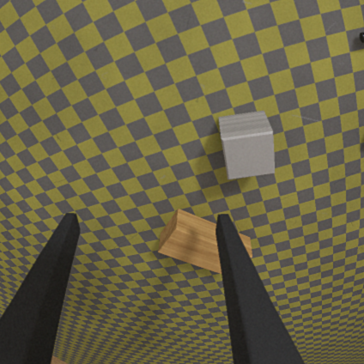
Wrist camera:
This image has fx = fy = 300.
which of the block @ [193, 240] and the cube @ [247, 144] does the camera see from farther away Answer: block
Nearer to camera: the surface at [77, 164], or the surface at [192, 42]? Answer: surface at [192, 42]
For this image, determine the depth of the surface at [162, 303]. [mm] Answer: 306
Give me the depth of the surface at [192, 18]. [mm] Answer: 135
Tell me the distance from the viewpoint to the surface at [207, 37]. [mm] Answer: 141
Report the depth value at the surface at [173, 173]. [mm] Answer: 196
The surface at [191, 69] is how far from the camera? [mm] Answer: 152
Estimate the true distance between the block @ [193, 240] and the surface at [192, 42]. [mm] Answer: 129
